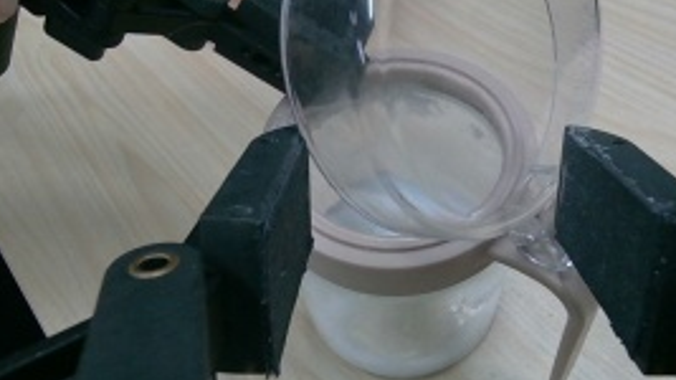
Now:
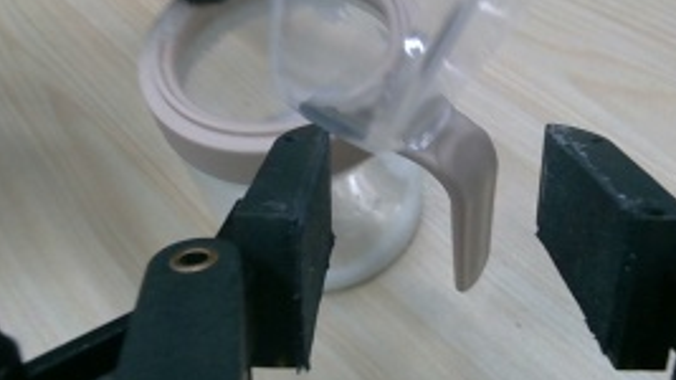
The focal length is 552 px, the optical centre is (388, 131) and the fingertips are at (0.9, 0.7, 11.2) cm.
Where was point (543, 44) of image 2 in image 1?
[609, 122]
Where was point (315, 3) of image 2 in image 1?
[406, 100]
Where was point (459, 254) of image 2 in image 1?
[562, 362]
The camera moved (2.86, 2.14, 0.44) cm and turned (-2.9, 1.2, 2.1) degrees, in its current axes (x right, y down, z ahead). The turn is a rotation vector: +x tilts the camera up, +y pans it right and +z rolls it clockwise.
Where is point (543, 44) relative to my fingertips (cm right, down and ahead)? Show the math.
Match in image 1: (609, 122)
Lens distortion: small
Without the rotation = (609, 122) rotated by (2.9, -1.2, -2.1) degrees = (595, 86)
Shift in x = 595 - 543 = 52 px
Pixels from centre = 595 - 388 = 207 px
Depth = (focal length * move right - pixels from centre * move ahead) / shift = (552 * 2.86 - 207 * 0.44) / 52 = (1578.72 - 91.08) / 52 = 1487.64 / 52 = 28.6 cm
Right of the camera = (x - centre x) * depth / focal length = (543 - 388) * 28.6 / 552 = 8.0 cm
Down from the camera = (y - centre y) * depth / focal length = (44 - 131) * 28.6 / 552 = -4.5 cm
Offset = (right, down, depth) - fingertips = (8.0, -4.5, 28.6) - (0.9, 0.7, 11.2) = (7.1, -5.2, 17.4) cm
Between the fingers? no
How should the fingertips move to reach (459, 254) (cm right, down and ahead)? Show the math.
Match in image 1: (562, 362)
Lens distortion: small
Without the rotation = (562, 362) rotated by (2.9, -1.2, -2.1) degrees = (554, 322)
Shift in x = 554 - 459 = 95 px
Pixels from centre = 554 - 388 = 166 px
Depth = (focal length * move right - pixels from centre * move ahead) / shift = (552 * 2.86 - 166 * 0.44) / 95 = (1578.72 - 73.04) / 95 = 1505.68 / 95 = 15.8 cm
Right of the camera = (x - centre x) * depth / focal length = (459 - 388) * 15.8 / 552 = 2.0 cm
Down from the camera = (y - centre y) * depth / focal length = (254 - 131) * 15.8 / 552 = 3.5 cm
Offset = (right, down, depth) - fingertips = (2.0, 3.5, 15.8) - (0.9, 0.7, 11.2) = (1.1, 2.8, 4.6) cm
Between the fingers? no
